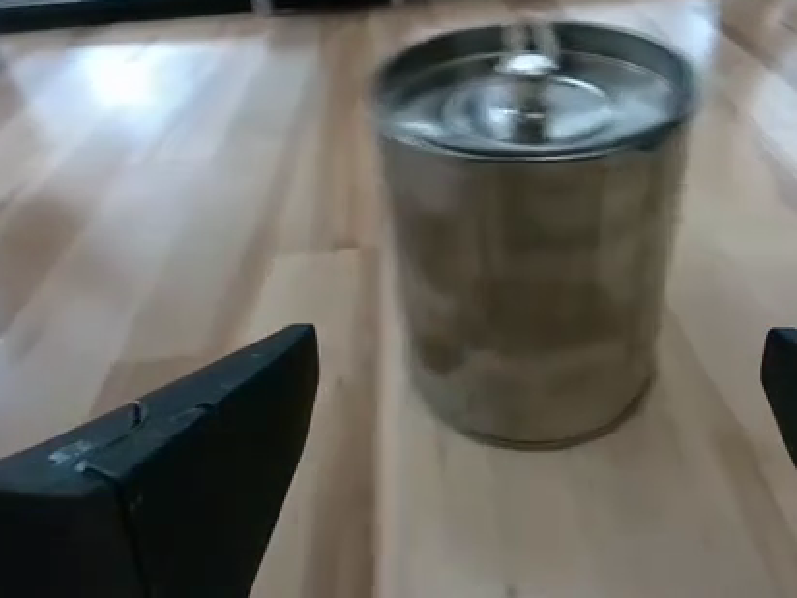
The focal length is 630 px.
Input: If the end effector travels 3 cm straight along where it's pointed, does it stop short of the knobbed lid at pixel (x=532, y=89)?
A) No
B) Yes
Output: B) Yes
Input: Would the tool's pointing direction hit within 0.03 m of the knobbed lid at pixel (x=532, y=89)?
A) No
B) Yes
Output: A) No
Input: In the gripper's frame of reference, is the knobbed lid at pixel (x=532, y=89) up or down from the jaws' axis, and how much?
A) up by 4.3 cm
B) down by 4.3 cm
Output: A) up by 4.3 cm
